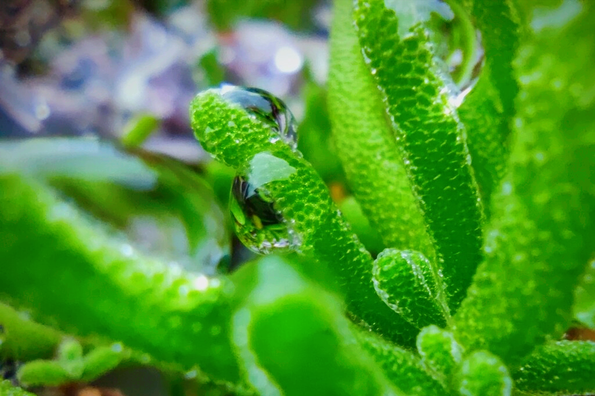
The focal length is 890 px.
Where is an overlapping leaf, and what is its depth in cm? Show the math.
Pixel: (298, 204)
Endpoints: (204, 92), (411, 338)
Size in pixels = √((411 − 204)² + (338 − 92)²) = 322 px
Physical size ≈ 1.2 cm
Depth = focal length × physical size / size in pixels = 890 × 1.2 / 322 = 3.3 cm
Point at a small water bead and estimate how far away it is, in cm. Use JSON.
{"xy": [261, 207], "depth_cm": 3.3}
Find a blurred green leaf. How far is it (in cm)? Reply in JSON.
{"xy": [577, 370], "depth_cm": 3.1}
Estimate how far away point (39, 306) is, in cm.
2.8
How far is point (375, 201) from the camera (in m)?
0.038
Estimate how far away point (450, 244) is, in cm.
3.3
